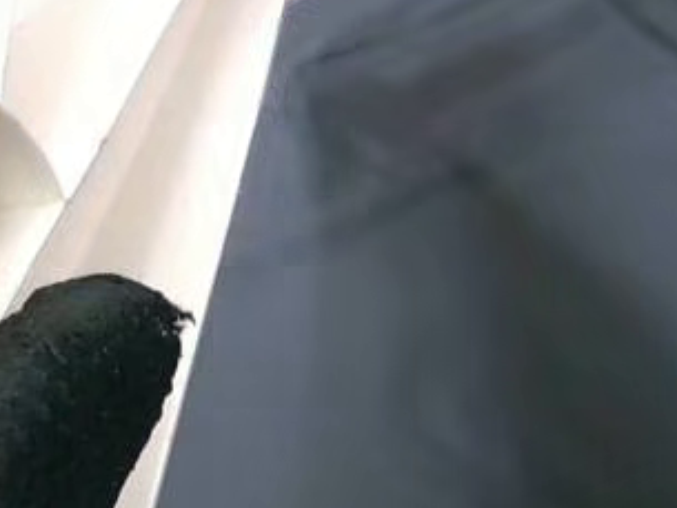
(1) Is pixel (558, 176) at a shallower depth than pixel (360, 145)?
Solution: Yes.
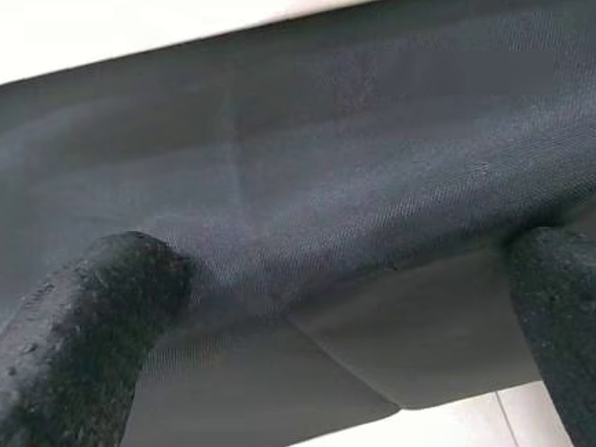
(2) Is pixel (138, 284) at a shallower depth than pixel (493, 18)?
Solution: Yes.
